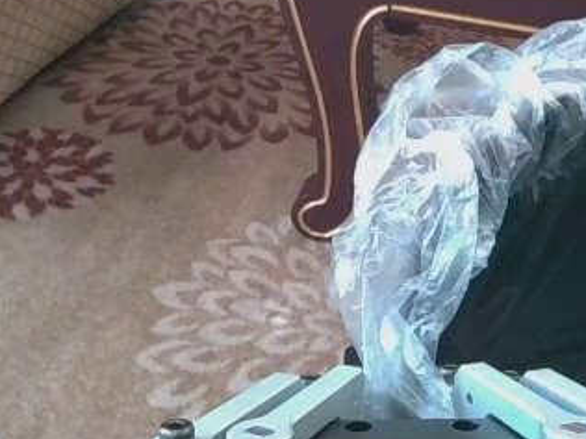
Operator: Which is at a greater distance from the camera, the spot at (149, 28) or the spot at (17, 363)?
Robot: the spot at (149, 28)
Operator: Determine the distance from the spot at (149, 28) to the spot at (67, 128). Measure in inches. No need to be exact.
Robot: 15 inches
Operator: Compute the norm of the vector from the spot at (134, 158) to the spot at (173, 369). Measure in inches. No need to be exact.
Robot: 16 inches
